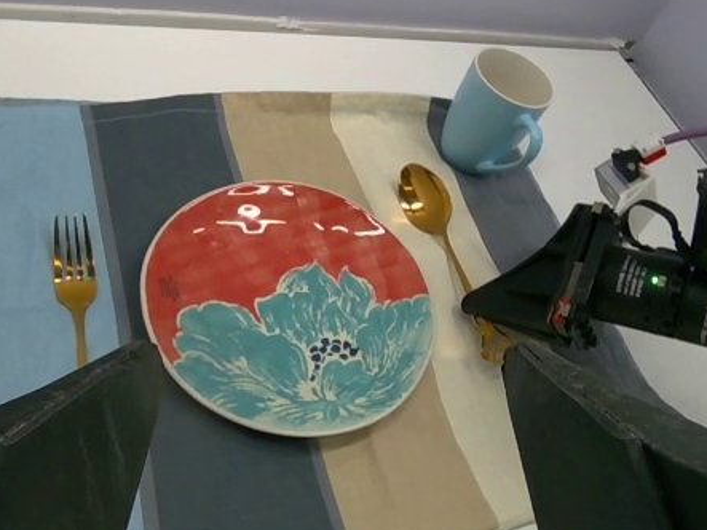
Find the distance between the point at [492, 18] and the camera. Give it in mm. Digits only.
802
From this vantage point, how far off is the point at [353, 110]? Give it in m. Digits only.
0.603
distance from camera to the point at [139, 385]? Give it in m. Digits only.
0.136
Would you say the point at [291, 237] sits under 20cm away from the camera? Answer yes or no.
no
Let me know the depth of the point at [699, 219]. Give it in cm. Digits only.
37.8
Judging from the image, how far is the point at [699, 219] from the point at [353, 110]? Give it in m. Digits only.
0.331
